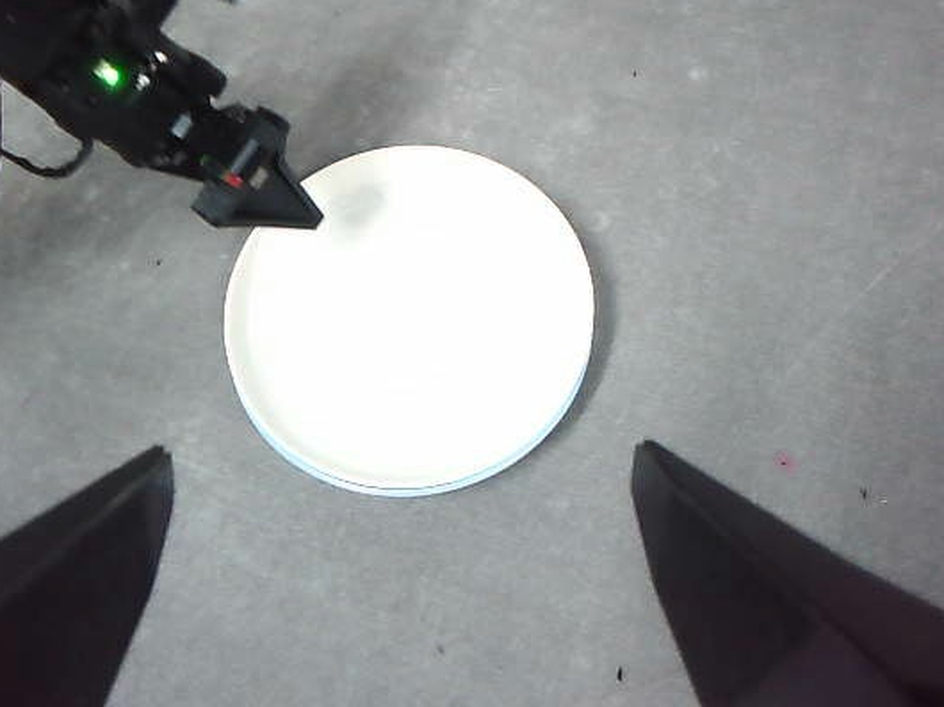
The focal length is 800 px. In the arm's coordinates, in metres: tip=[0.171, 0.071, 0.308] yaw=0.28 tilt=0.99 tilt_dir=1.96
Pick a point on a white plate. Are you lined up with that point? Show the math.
White plate: at (415, 316)
Spot straight below the gripper: below the picture
Error right in the picture ~ -0.036 m
Error up in the picture ~ 0.200 m
Picture right, in the arm's axes = (cos(yaw), sin(yaw)) = (cos(0.28), sin(0.28)) = (0.961, 0.276)
Picture up, in the arm's axes = (-sin(yaw), cos(yaw)) = (-0.276, 0.961)
Move = error right * picture right + error up * picture up = -0.036 * (0.961, 0.276) + 0.200 * (-0.276, 0.961) = (-0.090, 0.182) m
Goal = tip + move = (0.171, 0.071) + (-0.090, 0.182) = (0.081, 0.253) m
Distance to move = sqrt((-0.090)**2 + 0.182**2) = 0.203 m
Lined up (within 0.02 m)? 0.203 >= 0.02, so no
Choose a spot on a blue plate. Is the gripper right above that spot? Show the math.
Blue plate: at (355, 479)
Spot straight below the gripper: below the picture
Error right in the picture ~ -0.066 m
Error up in the picture ~ 0.100 m
Picture right, in the arm's axes = (cos(yaw), sin(yaw)) = (cos(0.28), sin(0.28)) = (0.961, 0.276)
Picture up, in the arm's axes = (-sin(yaw), cos(yaw)) = (-0.276, 0.961)
Move = error right * picture right + error up * picture up = -0.066 * (0.961, 0.276) + 0.100 * (-0.276, 0.961) = (-0.091, 0.078) m
Goal = tip + move = (0.171, 0.071) + (-0.091, 0.078) = (0.080, 0.149) m
Distance to move = sqrt((-0.091)**2 + 0.078**2) = 0.120 m
Lined up (within 0.02 m)? 0.120 >= 0.02, so no
